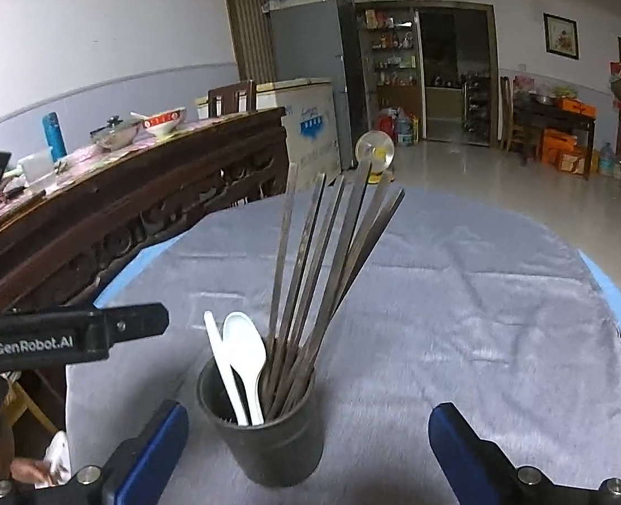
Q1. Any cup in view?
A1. Yes.

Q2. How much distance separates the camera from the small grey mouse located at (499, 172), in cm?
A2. Not in this picture.

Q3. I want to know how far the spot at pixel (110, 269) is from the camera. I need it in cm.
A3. 57.5

